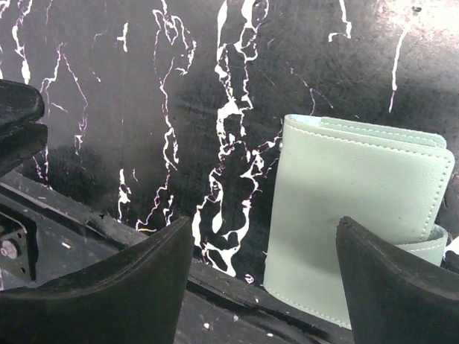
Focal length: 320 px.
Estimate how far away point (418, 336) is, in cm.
6.9
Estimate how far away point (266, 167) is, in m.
0.184
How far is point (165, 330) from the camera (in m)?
0.109
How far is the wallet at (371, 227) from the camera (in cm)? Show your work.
Actual size: about 8.6 cm
Edge pixels: (272, 214), (447, 237)
Size in the image = sqrt((447 - 272)^2 + (237 - 214)^2) = 177 px
Distance = focal length * actual size / size in the image = 320 * 8.6 / 177 = 15.5 cm
